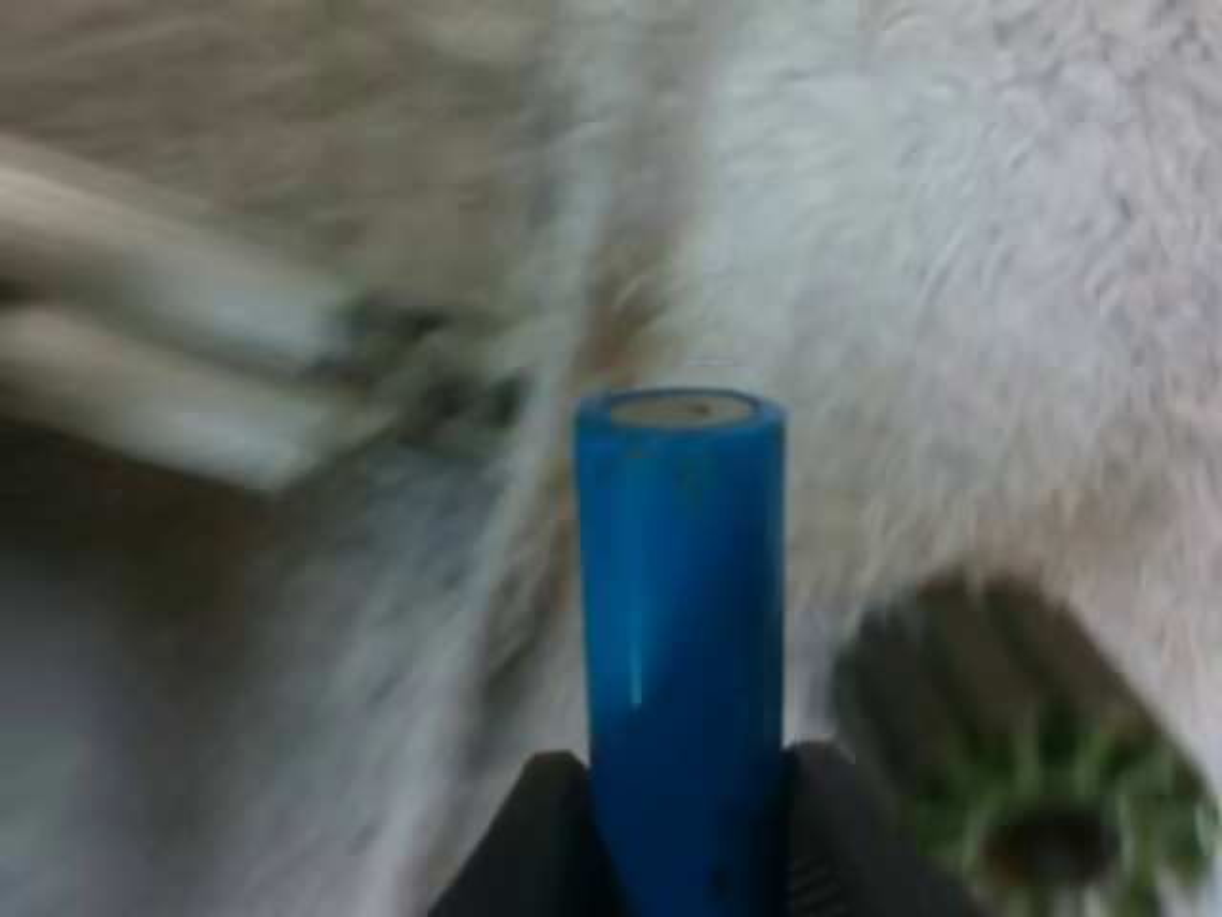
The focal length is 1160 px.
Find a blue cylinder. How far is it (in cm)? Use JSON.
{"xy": [680, 467], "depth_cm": 7.8}
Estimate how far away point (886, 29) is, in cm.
13.2
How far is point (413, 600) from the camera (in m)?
0.17
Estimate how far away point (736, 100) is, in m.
0.14
